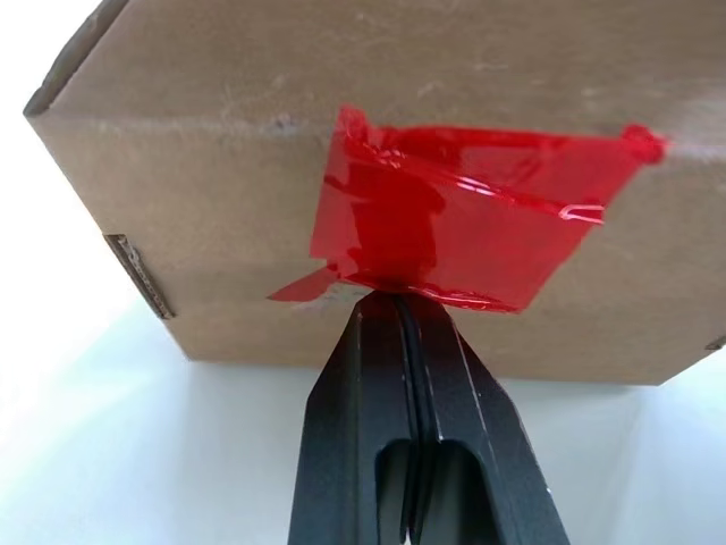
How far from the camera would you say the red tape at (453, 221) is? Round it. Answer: approximately 3 inches
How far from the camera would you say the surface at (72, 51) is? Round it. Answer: approximately 3 inches
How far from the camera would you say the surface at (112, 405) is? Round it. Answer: approximately 5 inches
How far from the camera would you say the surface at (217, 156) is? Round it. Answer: approximately 3 inches
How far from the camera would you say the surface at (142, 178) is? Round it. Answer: approximately 3 inches
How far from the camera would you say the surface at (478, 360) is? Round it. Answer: approximately 3 inches
